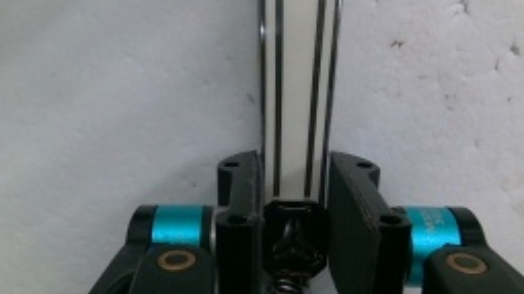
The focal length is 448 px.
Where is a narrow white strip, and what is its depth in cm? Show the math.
Location: (298, 54)
Edges: (262, 62), (335, 62)
Size in pixels = 335 - 262 = 73 px
Real size ≈ 1.6 cm
Distance = focal length × real size / size in pixels = 448 × 1.6 / 73 = 9.8 cm
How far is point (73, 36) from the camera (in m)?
0.110
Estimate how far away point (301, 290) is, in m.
0.091
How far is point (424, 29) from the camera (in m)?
0.105
